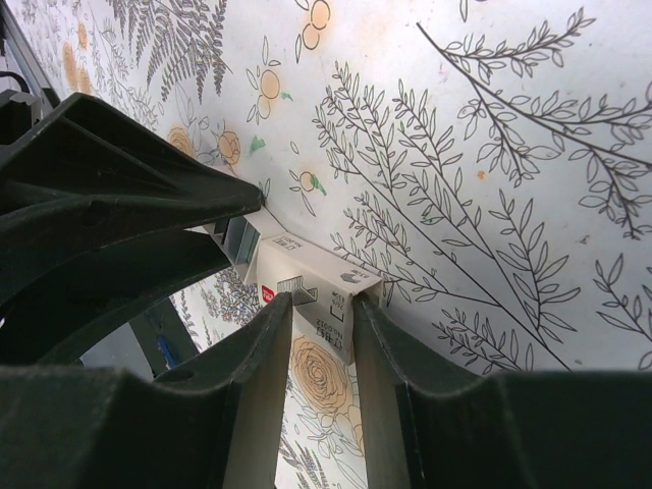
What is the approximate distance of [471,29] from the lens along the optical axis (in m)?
0.101

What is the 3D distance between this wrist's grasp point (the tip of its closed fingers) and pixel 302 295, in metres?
0.009

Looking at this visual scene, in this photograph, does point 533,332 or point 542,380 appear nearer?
point 542,380

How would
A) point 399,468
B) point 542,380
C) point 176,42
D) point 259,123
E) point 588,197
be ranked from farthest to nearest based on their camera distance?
point 176,42 → point 259,123 → point 588,197 → point 399,468 → point 542,380

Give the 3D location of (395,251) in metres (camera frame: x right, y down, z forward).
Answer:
(0.023, 0.001, 0.135)

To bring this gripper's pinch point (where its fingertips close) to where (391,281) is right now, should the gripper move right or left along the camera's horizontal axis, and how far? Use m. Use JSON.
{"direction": "right", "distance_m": 0.024}

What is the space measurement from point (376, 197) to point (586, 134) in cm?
6.3

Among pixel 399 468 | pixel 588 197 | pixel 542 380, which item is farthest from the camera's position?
pixel 588 197

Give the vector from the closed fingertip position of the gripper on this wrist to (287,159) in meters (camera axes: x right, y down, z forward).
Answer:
(-0.015, -0.056, 0.016)

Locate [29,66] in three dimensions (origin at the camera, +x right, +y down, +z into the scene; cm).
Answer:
(-34.7, -21.2, 46.2)

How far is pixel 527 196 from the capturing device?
10.1 cm

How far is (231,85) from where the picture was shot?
0.182 meters

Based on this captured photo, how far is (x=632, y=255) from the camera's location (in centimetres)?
8.7

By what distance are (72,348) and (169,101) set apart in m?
0.151

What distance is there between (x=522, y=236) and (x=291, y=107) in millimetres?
98

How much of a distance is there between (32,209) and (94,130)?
0.219 ft

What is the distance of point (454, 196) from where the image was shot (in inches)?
4.52

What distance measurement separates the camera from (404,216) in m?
0.129

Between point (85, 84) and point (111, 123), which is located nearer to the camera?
point (111, 123)

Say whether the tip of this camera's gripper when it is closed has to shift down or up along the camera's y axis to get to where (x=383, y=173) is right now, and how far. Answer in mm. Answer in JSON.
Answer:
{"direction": "up", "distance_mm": 44}

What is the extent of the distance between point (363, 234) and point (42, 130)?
4.23 inches

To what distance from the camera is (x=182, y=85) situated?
0.702ft

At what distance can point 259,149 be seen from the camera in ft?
0.584

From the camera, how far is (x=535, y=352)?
108mm

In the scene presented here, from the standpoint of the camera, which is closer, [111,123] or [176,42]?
[111,123]

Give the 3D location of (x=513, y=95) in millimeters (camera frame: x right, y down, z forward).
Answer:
(46, -38, 97)

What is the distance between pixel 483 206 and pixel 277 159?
0.092 m
